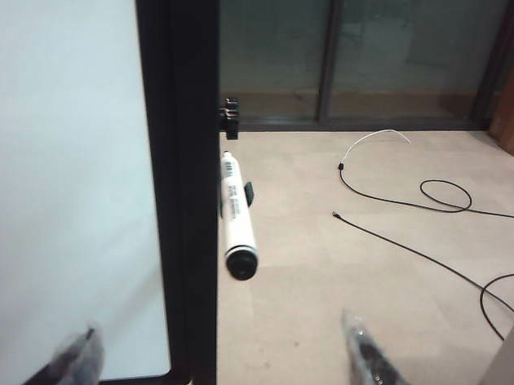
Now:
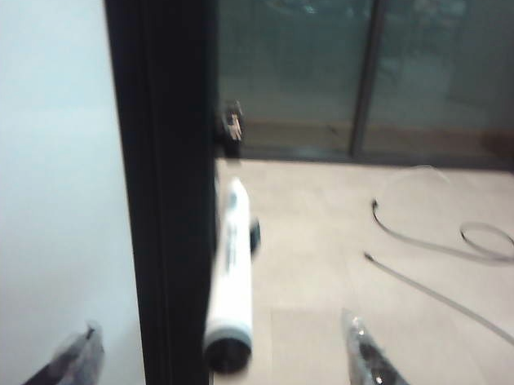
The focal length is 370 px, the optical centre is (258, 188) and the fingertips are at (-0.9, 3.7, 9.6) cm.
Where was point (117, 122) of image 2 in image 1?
[145, 112]
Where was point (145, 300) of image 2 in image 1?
[166, 248]
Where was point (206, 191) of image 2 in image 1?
[215, 163]
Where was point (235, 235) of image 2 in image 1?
[235, 193]
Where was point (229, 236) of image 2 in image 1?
[230, 195]
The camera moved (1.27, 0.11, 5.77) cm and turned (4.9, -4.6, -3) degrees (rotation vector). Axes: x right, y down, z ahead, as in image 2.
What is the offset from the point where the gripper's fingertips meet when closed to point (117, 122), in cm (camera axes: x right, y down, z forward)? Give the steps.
Same point in image 1: (145, 112)
Lens distortion: small
Without the rotation = (145, 112) rotated by (-4.9, 4.6, 3) degrees = (181, 141)
Parallax in x = 181 − 117 = 64 px
Pixels from centre = 181 − 258 = -77 px
Depth = (focal length × move right − pixels from centre × move ahead) / parallax = (370 × 1.27 − (-77) × 5.77) / 64 = (469.9 − (-444.29)) / 64 = 914.19 / 64 = 14.3 cm
Right of the camera = (x − centre x) × depth / focal length = (117 − 258) × 14.3 / 370 = -5.4 cm
Down from the camera = (y − centre y) × depth / focal length = (122 − 188) × 14.3 / 370 = -2.6 cm
From the fingertips = (right, down, depth) − fingertips = (-5.4, -2.6, 14.3) − (-0.9, 3.7, 9.6) = (-4.5, -6.3, 4.7) cm
If I closed now, would that point be between the fingertips? no
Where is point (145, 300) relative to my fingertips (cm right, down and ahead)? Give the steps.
Same point in image 1: (166, 248)
Lens distortion: small
Without the rotation = (166, 248) rotated by (-4.9, 4.6, 3) degrees = (192, 276)
Parallax in x = 192 − 145 = 47 px
Pixels from centre = 192 − 258 = -66 px
Depth = (focal length × move right − pixels from centre × move ahead) / parallax = (370 × 1.27 − (-66) × 5.77) / 47 = (469.9 − (-380.82)) / 47 = 850.72 / 47 = 18.1 cm
Right of the camera = (x − centre x) × depth / focal length = (145 − 258) × 18.1 / 370 = -5.5 cm
Down from the camera = (y − centre y) × depth / focal length = (300 − 188) × 18.1 / 370 = 5.5 cm
From the fingertips = (right, down, depth) − fingertips = (-5.5, 5.5, 18.1) − (-0.9, 3.7, 9.6) = (-4.6, 1.8, 8.5) cm
If I closed now, would that point be between the fingertips? no
